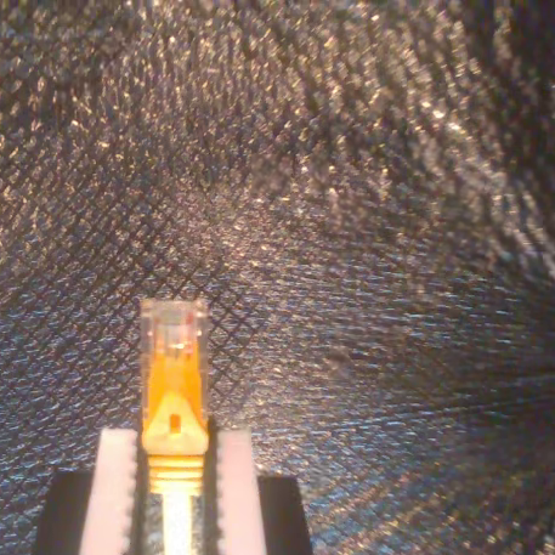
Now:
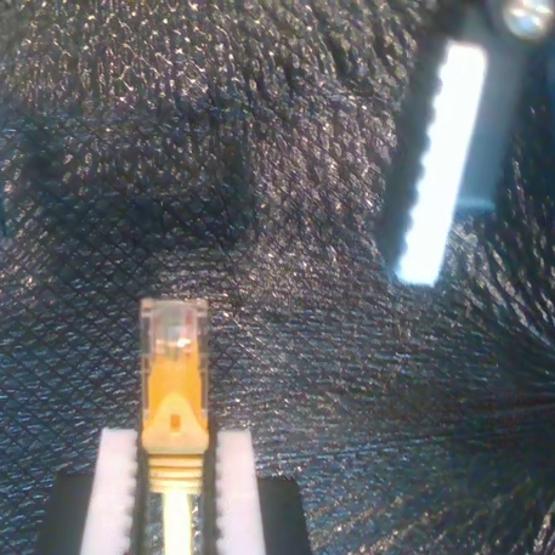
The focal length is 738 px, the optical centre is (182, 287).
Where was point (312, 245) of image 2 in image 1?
[309, 188]
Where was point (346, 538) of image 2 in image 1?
[344, 522]
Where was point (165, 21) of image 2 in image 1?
out of view
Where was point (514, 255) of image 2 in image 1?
[548, 197]
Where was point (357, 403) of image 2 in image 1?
[359, 371]
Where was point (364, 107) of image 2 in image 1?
[376, 17]
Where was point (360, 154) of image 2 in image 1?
[368, 76]
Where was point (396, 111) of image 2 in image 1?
[414, 21]
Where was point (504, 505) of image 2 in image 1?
[525, 484]
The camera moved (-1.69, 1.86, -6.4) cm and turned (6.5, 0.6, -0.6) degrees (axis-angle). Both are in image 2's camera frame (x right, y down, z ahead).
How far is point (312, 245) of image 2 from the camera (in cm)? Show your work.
Same point in image 1: (309, 188)
Lens distortion: small
With the camera's turn undone = (309, 188) rotated by (-6.5, -0.6, 0.6) degrees = (301, 274)
Disparity in y = 274 - 245 = 29 px
Pixels from centre = 274 - 287 = -13 px
Depth = (focal length × move down - pixels from centre × move ahead) / disparity = (738 × 1.86 - (-13) × (-6.4)) / 29 = (1372.68 - 83.2) / 29 = 1289.48 / 29 = 44.5 cm
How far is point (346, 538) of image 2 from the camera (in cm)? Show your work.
Same point in image 1: (344, 522)
Lens distortion: small
With the camera's turn undone = (344, 522) rotated by (-6.5, -0.6, 0.6) degrees = (340, 619)
Disparity in y = 619 - 538 = 81 px
Pixels from centre = 619 - 287 = 332 px
Depth = (focal length × move down - pixels from centre × move ahead) / disparity = (738 × 1.86 - 332 × (-6.4)) / 81 = (1372.68 - (-2124.8)) / 81 = 3497.48 / 81 = 43.2 cm
